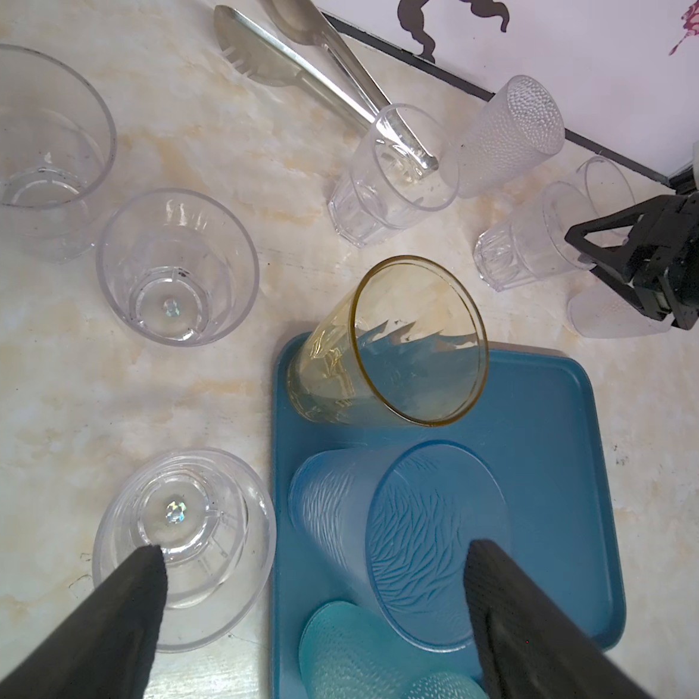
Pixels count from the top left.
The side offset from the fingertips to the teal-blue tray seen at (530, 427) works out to 225 mm right.
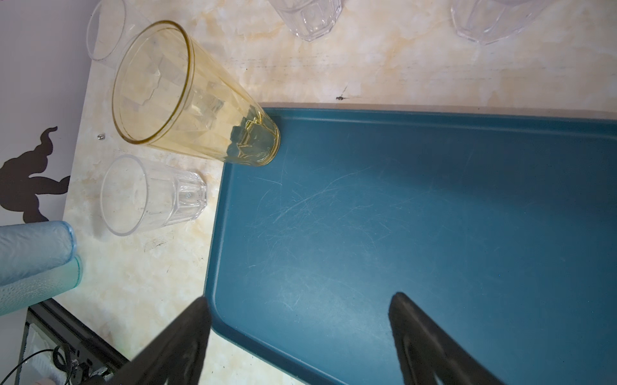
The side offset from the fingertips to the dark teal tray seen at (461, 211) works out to 144 mm right.
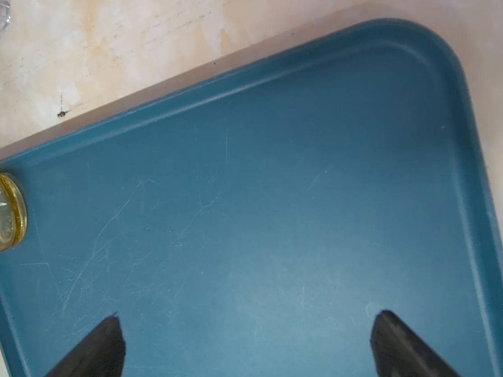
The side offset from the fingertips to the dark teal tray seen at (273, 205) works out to 13 mm right.
